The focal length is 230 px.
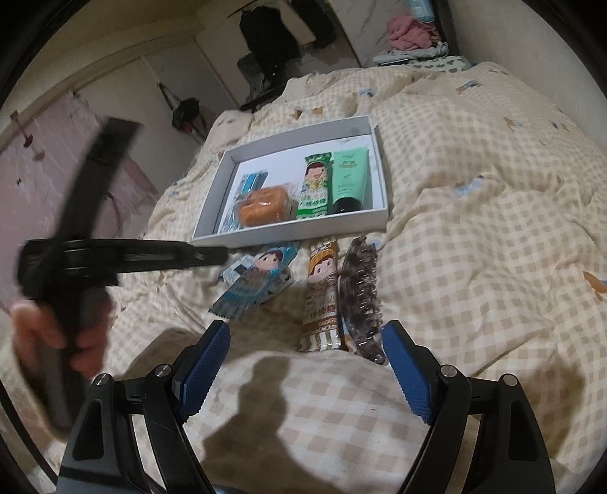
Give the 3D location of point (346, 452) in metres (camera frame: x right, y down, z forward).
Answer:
(0.016, 0.076, 0.069)

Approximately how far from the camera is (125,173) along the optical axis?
122.5 centimetres

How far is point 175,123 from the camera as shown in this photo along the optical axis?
156.9 cm

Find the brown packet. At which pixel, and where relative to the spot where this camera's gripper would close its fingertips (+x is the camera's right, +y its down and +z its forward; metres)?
(321, 293), offset (0.014, -0.005, 0.090)

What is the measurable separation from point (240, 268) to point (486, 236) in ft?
0.906

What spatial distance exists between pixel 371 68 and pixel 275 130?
15.89 inches

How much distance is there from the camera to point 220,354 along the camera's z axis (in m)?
0.094

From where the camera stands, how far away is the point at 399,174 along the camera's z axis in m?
0.247

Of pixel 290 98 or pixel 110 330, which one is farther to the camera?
pixel 290 98

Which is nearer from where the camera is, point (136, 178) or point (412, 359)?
point (412, 359)

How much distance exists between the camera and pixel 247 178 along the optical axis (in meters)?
0.358

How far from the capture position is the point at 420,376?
68 millimetres

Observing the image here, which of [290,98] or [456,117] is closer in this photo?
[456,117]

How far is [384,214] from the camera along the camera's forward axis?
0.748 ft

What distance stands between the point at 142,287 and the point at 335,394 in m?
0.417

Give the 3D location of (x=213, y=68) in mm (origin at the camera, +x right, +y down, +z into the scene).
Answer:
(-1066, -2208, 1866)

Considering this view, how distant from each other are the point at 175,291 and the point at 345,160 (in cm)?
30.1

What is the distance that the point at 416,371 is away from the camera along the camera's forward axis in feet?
0.234
